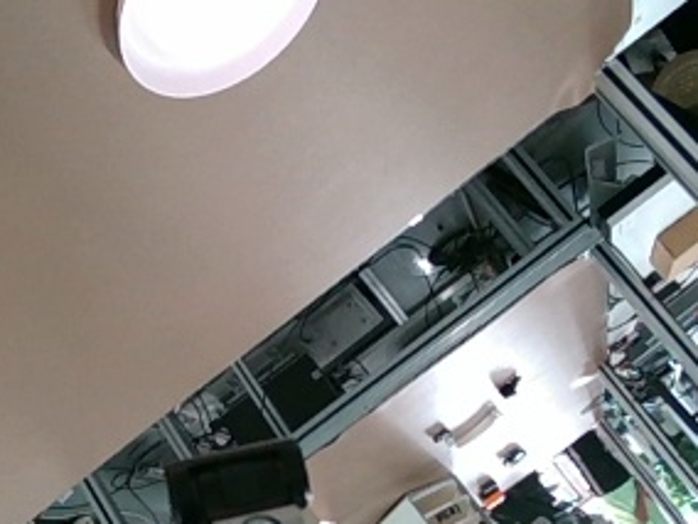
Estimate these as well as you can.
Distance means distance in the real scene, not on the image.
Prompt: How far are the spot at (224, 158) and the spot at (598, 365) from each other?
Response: 2094 millimeters.

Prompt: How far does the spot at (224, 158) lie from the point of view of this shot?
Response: 942 millimeters.

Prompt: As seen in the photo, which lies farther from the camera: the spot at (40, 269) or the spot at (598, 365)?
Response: The spot at (598, 365).

